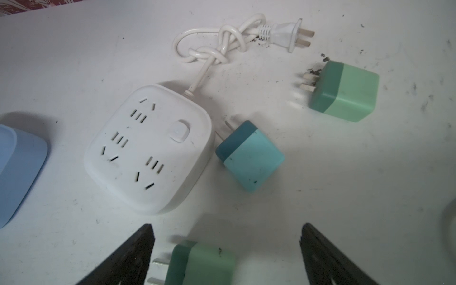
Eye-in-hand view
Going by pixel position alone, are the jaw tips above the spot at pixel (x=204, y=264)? yes
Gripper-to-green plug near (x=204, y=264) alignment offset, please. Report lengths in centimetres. left: 1.4 and down: 3.2
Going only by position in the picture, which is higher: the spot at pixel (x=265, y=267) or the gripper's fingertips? the gripper's fingertips
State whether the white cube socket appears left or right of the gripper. left
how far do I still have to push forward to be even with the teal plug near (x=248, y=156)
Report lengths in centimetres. 4.7
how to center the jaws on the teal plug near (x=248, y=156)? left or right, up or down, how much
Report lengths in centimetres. right: 1.9 and up: 1.9
